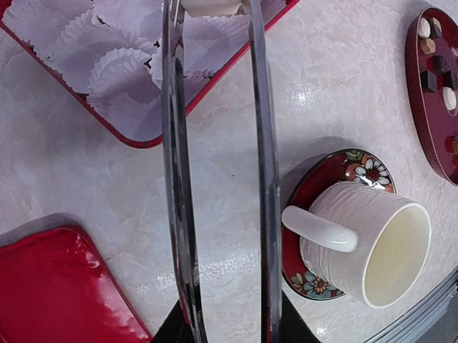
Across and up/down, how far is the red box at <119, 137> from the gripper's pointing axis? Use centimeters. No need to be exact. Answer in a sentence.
The sideways and vertical offset from the gripper's axis to the red box at <119, 137> is 6 centimeters to the left and 5 centimeters up.
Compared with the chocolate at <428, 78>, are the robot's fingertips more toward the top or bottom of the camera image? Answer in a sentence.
The robot's fingertips are closer to the bottom edge than the chocolate at <428, 78>.
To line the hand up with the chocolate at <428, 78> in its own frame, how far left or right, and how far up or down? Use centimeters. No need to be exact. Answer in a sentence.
In the gripper frame, pointing the fingers straight at the chocolate at <428, 78> calls for a shift of 27 centimeters to the right and 9 centimeters up.
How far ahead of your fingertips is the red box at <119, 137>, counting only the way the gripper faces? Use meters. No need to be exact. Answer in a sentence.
The approach-axis offset between the TCP and the red box at <119, 137> is 0.07 meters.
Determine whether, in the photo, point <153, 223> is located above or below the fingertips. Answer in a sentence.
Point <153, 223> appears above the fingertips in the photo.
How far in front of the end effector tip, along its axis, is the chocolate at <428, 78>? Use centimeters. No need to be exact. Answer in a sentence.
The forward offset of the chocolate at <428, 78> from the gripper's fingertips along the gripper's axis is 22 centimeters.
